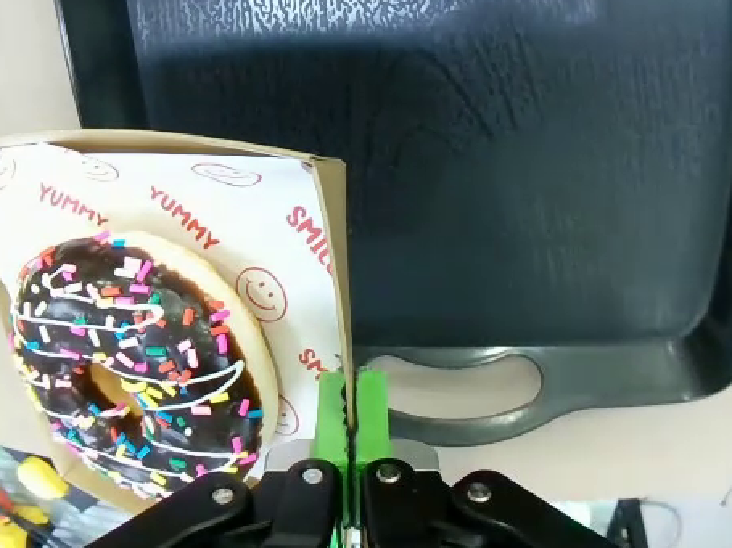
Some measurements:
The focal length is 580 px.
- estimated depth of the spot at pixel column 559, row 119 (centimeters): 21.0
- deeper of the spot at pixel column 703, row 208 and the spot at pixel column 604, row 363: spot at pixel column 604, row 363
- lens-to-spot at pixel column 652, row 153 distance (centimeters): 21.0
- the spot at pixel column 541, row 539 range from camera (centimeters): 8.6
